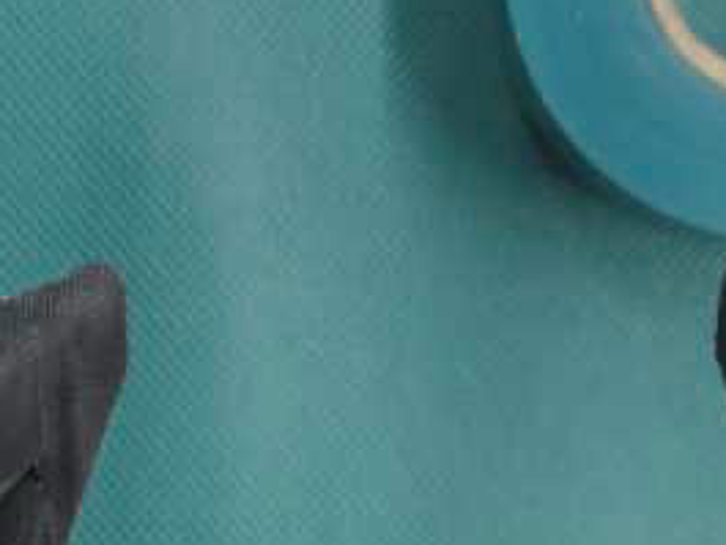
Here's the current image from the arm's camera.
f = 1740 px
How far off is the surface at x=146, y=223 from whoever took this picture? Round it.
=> Approximately 23 cm
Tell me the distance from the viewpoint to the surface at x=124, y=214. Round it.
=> Approximately 23 cm
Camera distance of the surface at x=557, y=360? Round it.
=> Approximately 23 cm
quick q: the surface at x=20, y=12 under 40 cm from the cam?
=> Yep
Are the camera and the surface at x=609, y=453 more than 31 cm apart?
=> Nope
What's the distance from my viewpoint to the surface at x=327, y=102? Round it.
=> Approximately 23 cm
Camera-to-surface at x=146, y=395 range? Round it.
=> Approximately 23 cm
